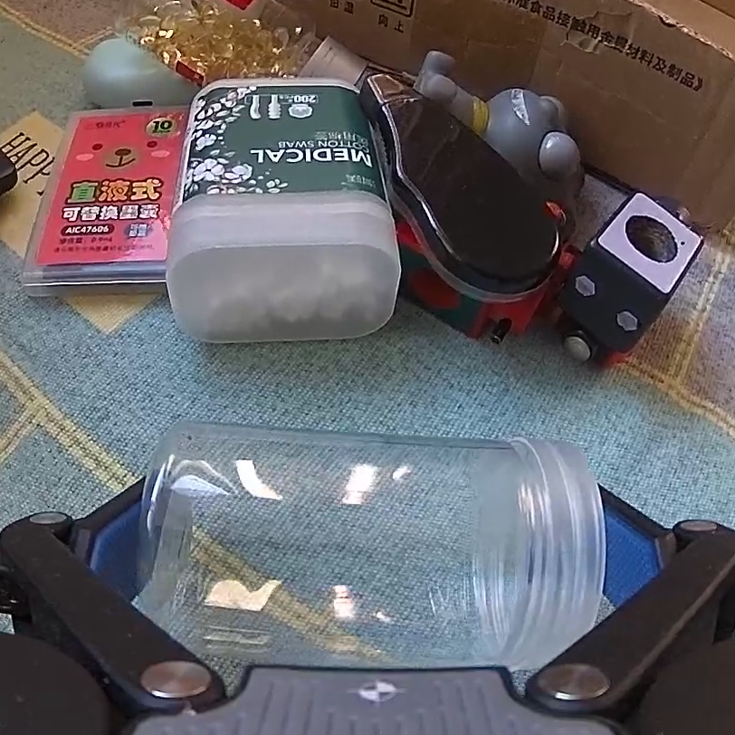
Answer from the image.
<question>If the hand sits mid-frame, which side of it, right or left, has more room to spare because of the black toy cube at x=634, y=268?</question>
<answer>left</answer>
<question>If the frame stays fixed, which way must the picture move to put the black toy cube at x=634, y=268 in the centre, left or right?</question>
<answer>left</answer>
